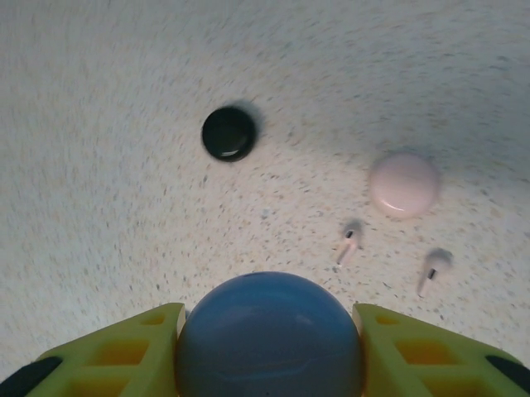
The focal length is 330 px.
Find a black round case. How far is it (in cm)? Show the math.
Pixel: (229, 132)
Edges: (216, 158), (241, 109)
Apparent size = √((241 - 216)² + (158 - 109)²) = 55 px
True size ≈ 4.6 cm
Distance from the camera = focal length × true size / apparent size = 330 × 4.6 / 55 = 27.6 cm
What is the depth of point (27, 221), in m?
0.334
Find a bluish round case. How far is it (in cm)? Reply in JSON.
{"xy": [270, 356], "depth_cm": 7.4}
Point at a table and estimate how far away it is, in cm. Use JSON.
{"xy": [99, 207], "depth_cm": 31.5}
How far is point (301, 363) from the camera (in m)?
0.074
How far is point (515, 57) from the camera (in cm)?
24.4
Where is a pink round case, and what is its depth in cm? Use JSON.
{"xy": [404, 184], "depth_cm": 23.3}
